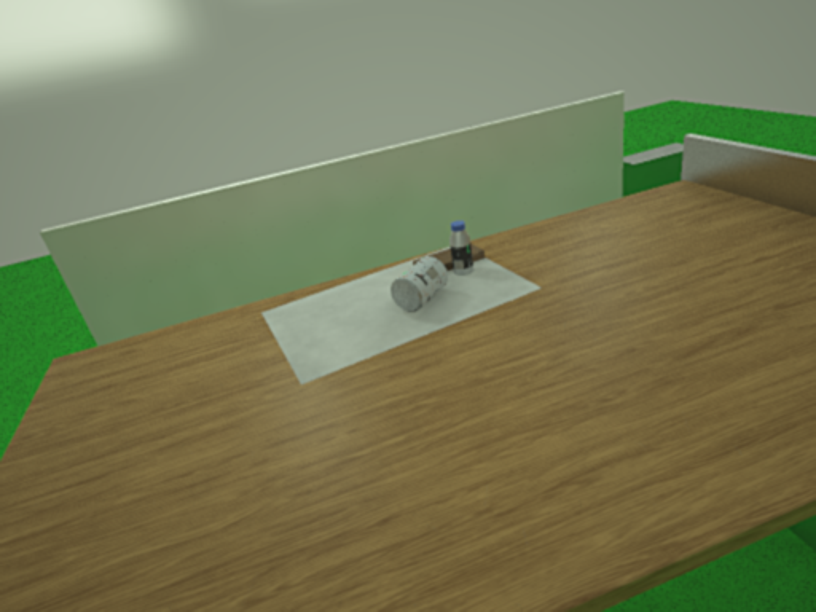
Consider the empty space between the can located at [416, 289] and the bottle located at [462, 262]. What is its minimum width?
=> approx. 63 millimetres
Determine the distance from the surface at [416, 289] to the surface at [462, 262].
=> approx. 176 millimetres
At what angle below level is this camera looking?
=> approx. 28 degrees
